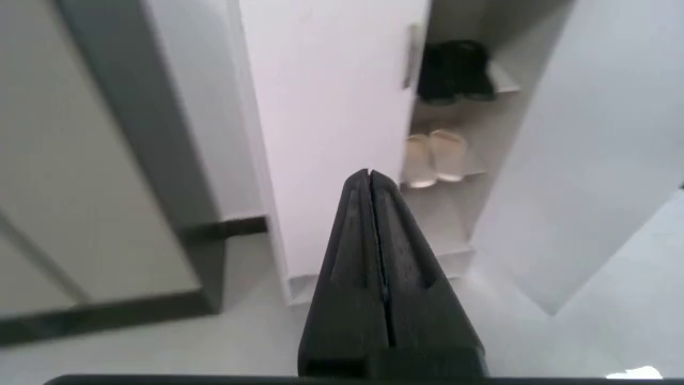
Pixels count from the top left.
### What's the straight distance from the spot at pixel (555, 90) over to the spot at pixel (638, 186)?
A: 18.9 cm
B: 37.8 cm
A: 18.9 cm

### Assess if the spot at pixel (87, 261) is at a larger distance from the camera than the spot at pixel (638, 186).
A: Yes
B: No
A: Yes

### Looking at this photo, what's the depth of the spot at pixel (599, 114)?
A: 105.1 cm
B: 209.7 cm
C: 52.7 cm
C: 52.7 cm

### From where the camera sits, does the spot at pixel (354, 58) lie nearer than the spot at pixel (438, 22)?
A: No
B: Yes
B: Yes

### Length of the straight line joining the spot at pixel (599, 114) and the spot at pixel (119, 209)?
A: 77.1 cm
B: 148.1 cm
A: 77.1 cm

